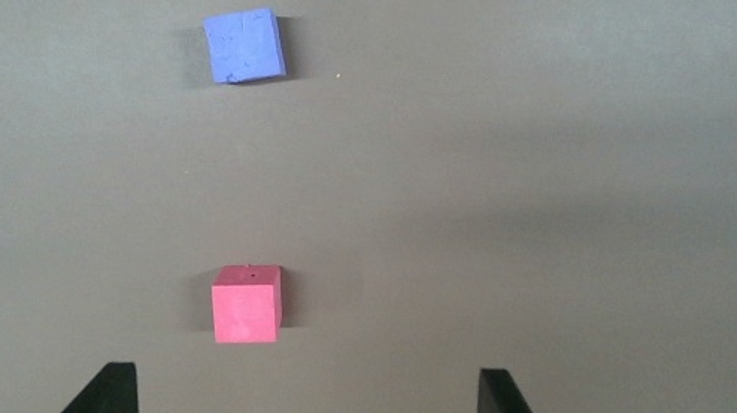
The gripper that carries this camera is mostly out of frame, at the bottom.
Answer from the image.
Q: how far ahead of the gripper tips is the purple-blue cube near x=245, y=48 along its axis
A: 36.6 centimetres
Q: how far the red-pink cube near x=248, y=303 from gripper fingers
A: 40.8 centimetres
Q: Please say if the purple-blue cube near x=245, y=48 is on the left or right of the tool.
A: left
